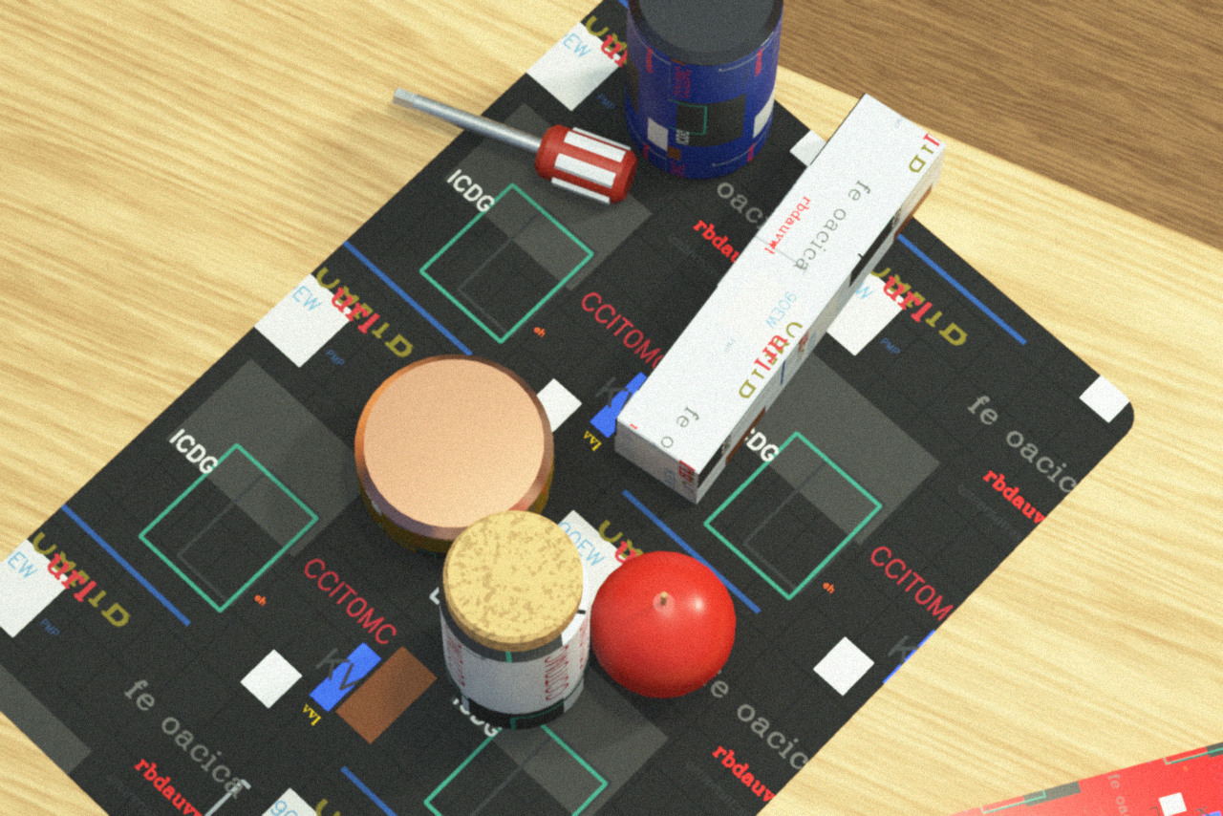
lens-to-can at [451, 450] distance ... 1.73 m
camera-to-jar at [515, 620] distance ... 1.62 m
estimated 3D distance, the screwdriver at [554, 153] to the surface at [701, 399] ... 0.14 m
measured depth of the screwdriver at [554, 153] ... 1.80 m
